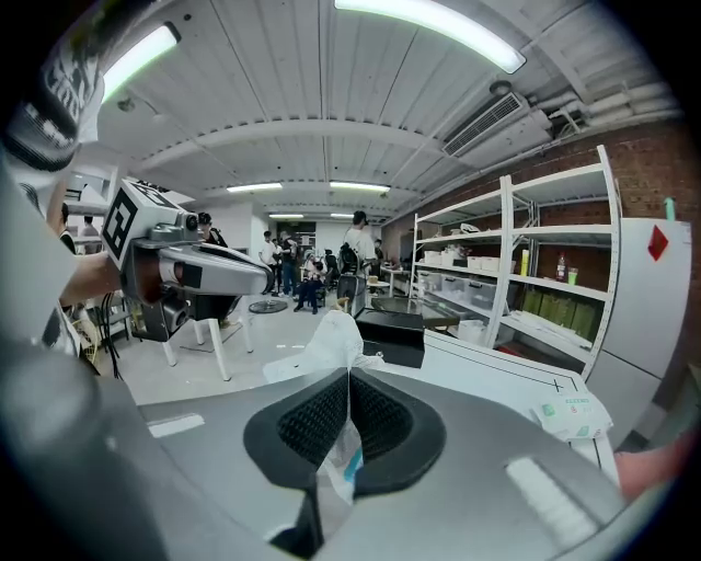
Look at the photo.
**distance from the surface at x=294, y=225 to the surface at x=257, y=311?**
About 11.0 ft

**how far away is the surface at x=263, y=307 from the camera in this shot**
About 10.2 ft

**From the viewpoint of this shot, is the surface at x=210, y=350 under 11 ft away?**
Yep

**depth from camera for the surface at x=257, y=311**
About 9.3 ft

**Where along the depth axis is the surface at x=257, y=265, counting from the camera?**
About 0.5 ft

**What is the direct line distance between the surface at x=210, y=350 and the surface at x=257, y=265?**
About 7.1 ft

**How far back from the lens is the surface at x=401, y=214?**
About 16.7 ft

